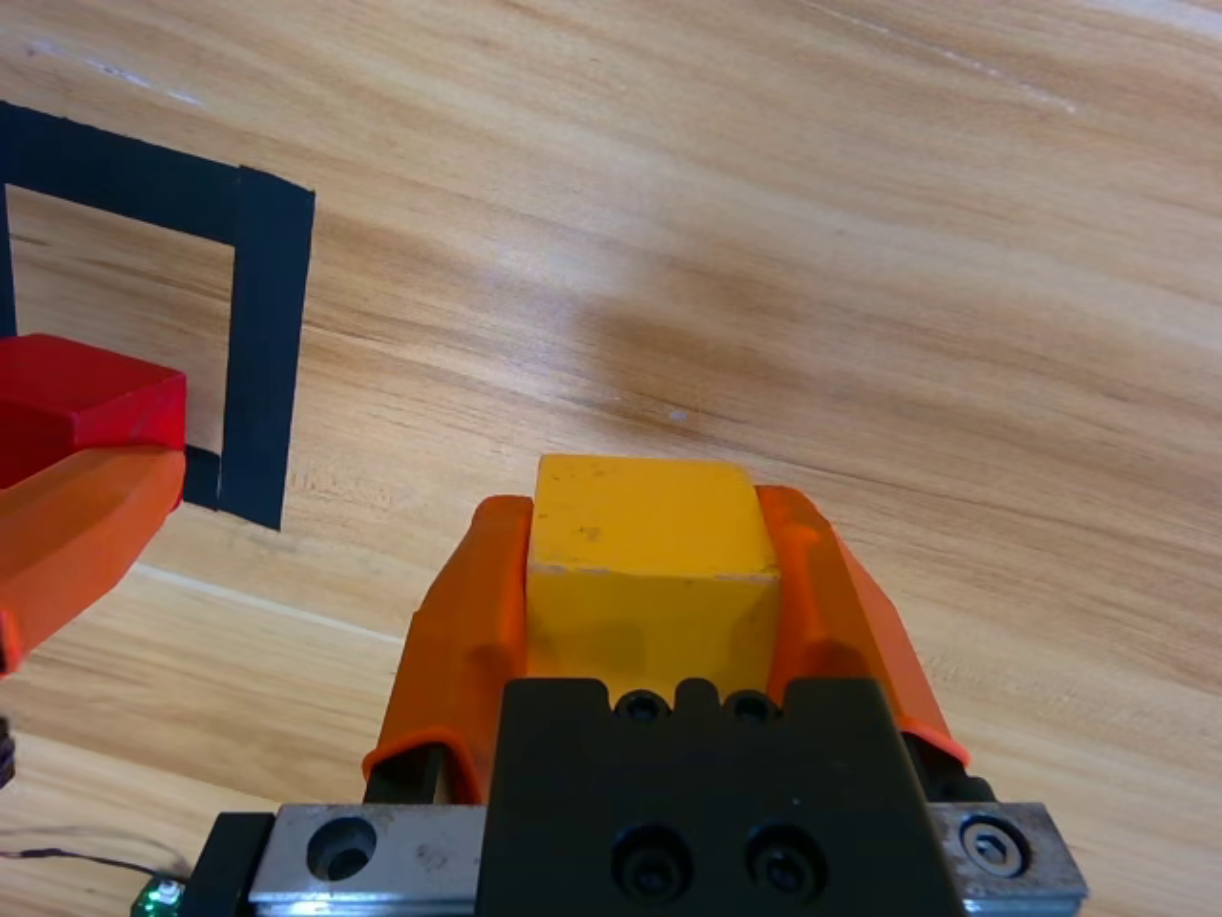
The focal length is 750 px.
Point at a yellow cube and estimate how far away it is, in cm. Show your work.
Location: (652, 568)
Opposite edges: (527, 575), (777, 586)
Apparent size = sqrt((777 - 527)^2 + (586 - 575)^2) = 250 px
Actual size ≈ 4.0 cm
Depth = focal length * actual size / apparent size = 750 * 4.0 / 250 = 12.0 cm
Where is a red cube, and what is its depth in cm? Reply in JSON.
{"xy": [73, 396], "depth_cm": 16.5}
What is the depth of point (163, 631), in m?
0.250
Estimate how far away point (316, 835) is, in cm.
7.5
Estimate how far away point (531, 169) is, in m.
0.181
